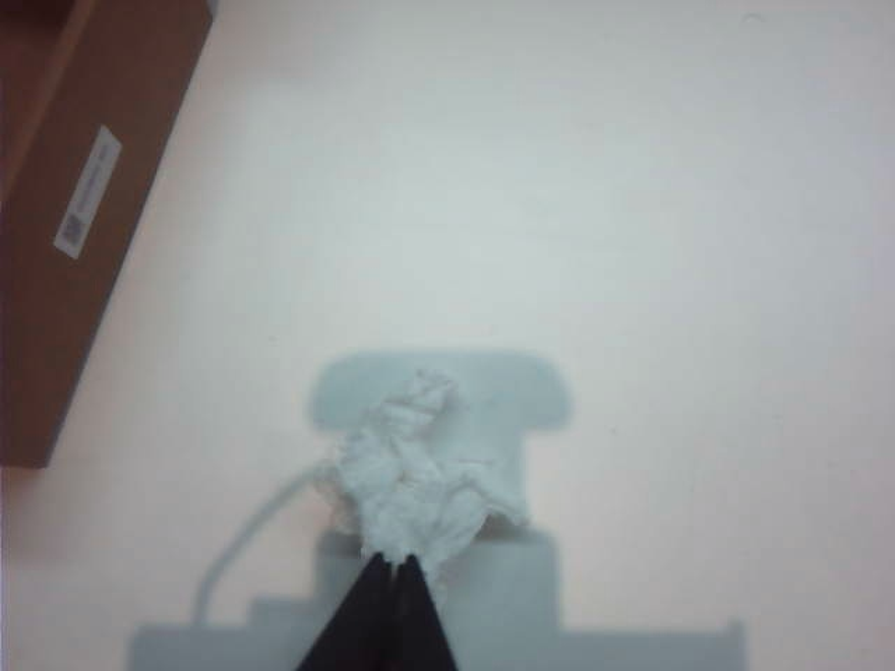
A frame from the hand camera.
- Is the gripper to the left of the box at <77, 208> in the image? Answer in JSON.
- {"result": false}
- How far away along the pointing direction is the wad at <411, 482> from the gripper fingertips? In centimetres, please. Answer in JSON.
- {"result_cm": 7.6}
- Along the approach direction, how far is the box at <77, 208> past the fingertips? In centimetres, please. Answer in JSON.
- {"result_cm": 12.4}
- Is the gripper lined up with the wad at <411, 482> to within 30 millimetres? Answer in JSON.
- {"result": false}
